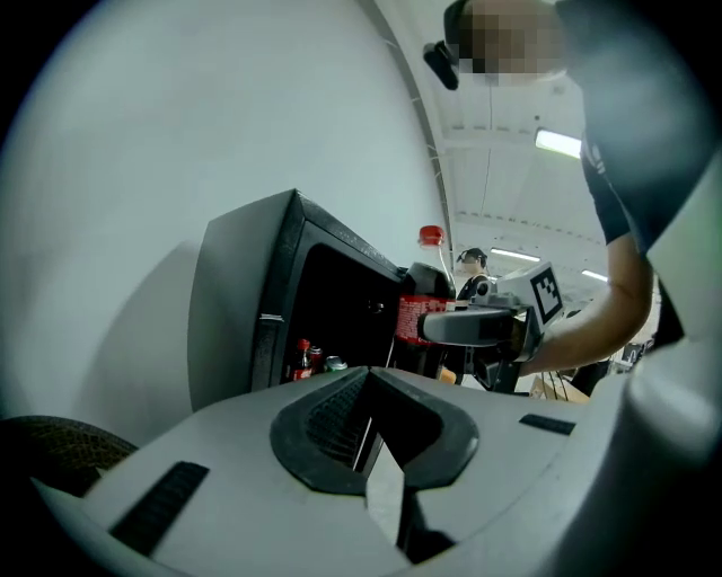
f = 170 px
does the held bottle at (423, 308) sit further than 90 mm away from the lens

Yes.

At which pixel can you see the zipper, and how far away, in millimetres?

I can't spot any zipper.

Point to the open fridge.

(243, 321)

